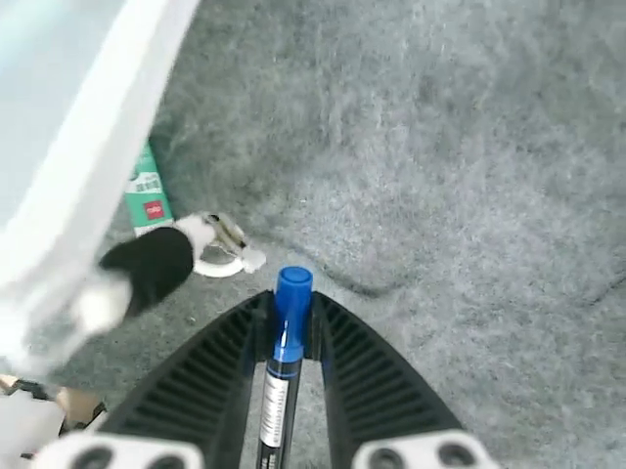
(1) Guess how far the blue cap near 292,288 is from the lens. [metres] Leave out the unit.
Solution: 0.127
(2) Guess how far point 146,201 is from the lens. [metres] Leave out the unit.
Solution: 0.232
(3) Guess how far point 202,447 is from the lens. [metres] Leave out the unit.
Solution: 0.080
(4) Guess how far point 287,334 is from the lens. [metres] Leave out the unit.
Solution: 0.128
